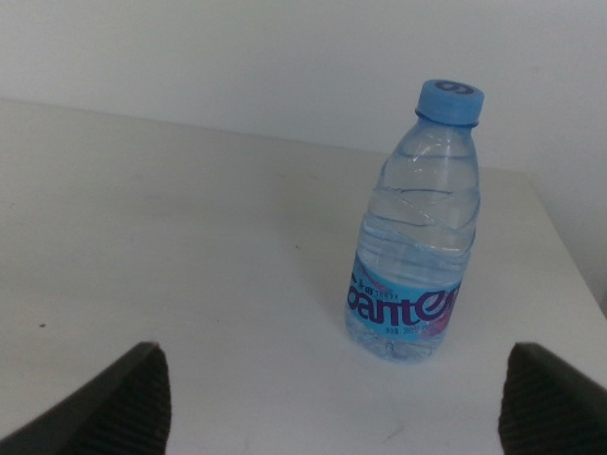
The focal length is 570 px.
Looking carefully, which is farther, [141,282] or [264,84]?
[264,84]

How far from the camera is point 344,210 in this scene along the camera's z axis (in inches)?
20.26

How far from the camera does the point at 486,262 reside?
0.47 meters

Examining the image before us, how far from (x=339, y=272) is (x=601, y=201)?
1.246ft

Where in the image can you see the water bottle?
(419, 234)

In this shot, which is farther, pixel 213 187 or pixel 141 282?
pixel 213 187

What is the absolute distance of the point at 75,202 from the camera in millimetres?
464

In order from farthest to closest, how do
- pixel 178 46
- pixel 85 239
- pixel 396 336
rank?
pixel 178 46
pixel 85 239
pixel 396 336

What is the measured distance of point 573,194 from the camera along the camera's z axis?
2.106 ft

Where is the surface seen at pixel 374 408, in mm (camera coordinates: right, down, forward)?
(39, 99, 313)

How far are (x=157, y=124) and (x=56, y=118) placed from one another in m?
0.10

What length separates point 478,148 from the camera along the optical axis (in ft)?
2.05

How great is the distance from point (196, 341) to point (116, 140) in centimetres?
31.0

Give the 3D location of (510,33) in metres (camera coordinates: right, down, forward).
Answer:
(0.202, -0.190, 0.563)

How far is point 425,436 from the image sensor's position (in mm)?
302

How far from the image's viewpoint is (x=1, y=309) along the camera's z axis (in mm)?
345

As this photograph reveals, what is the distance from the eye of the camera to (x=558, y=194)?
2.112 feet

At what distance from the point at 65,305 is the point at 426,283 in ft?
0.72
